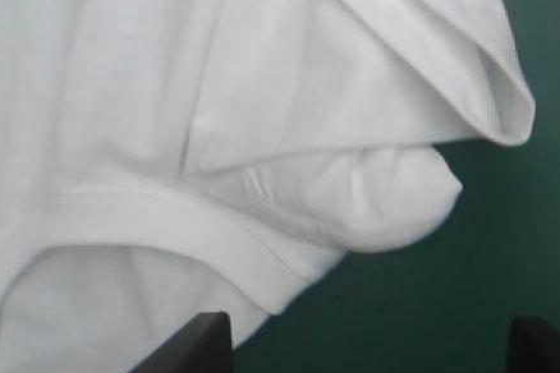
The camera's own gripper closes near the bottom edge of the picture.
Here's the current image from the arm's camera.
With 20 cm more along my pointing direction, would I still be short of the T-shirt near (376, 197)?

nope

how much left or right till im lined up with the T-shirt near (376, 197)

right 0.4 cm

